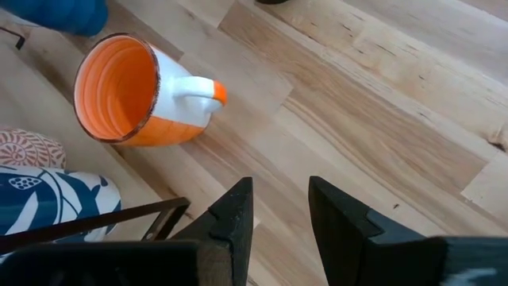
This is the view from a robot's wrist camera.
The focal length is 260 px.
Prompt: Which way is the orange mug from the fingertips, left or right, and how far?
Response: Left 135 millimetres.

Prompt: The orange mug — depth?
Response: Roughly 248 millimetres.

